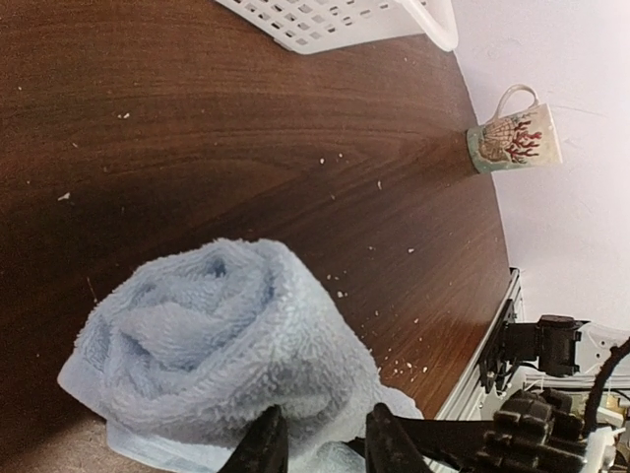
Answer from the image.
(1) How far across, left or right, is the towel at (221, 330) from the jaws?
Options: 3.0 cm to the right | 3.0 cm to the left
Solution: 3.0 cm to the left
(2) How much do I need to move up or down, in my own frame, to center the gripper on the towel?
Options: 2.7 cm down | 2.7 cm up
Solution: 2.7 cm up
(3) Along the gripper's pointing direction, would the towel lie beyond a 2 cm advance?
Options: No | Yes
Solution: No
